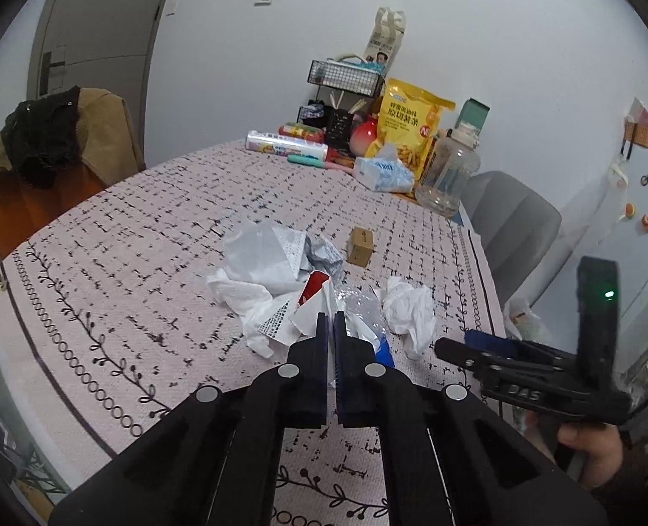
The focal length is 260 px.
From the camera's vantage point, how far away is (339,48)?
0.794 meters

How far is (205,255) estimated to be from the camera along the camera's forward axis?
0.283 metres

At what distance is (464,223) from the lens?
611 millimetres

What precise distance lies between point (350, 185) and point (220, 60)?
1099 mm

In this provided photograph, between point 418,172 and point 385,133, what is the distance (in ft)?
0.509

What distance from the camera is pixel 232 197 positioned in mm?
395

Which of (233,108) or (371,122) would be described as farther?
(233,108)

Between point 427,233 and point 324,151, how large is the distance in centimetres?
31.2

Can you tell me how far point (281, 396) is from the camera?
70 mm

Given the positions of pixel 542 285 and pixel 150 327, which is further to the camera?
pixel 542 285

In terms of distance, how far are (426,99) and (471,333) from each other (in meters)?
0.658

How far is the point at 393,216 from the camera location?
49.6cm

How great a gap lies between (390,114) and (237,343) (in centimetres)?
70.4

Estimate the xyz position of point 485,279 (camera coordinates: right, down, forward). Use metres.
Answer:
(0.298, 0.032, 0.416)

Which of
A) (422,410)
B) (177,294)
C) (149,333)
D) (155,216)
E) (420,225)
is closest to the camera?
(422,410)

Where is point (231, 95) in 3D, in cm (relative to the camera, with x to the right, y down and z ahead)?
(-46.5, -82.5, 104.3)

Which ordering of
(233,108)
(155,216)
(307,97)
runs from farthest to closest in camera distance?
(233,108), (307,97), (155,216)

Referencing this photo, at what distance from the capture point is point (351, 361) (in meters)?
0.090

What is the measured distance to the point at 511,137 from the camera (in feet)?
2.442

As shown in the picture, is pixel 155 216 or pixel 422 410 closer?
pixel 422 410

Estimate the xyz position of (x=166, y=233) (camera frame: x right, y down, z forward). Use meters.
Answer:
(-0.200, -0.036, 0.289)

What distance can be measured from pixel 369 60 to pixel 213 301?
3.178 ft

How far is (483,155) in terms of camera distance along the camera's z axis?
0.833m
